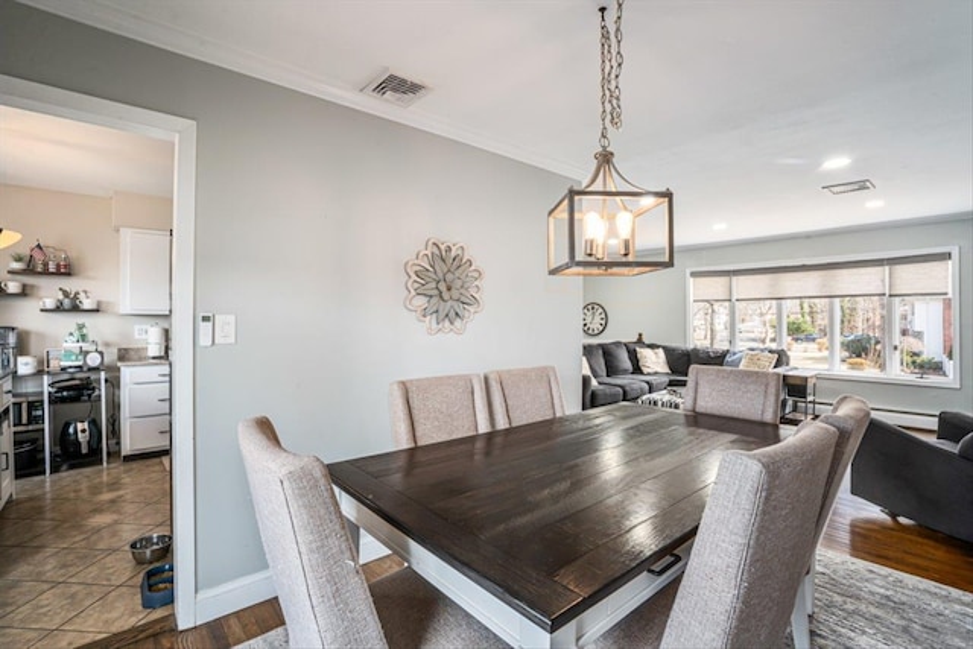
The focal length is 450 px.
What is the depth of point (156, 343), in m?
4.43
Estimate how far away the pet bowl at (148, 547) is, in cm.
243.1
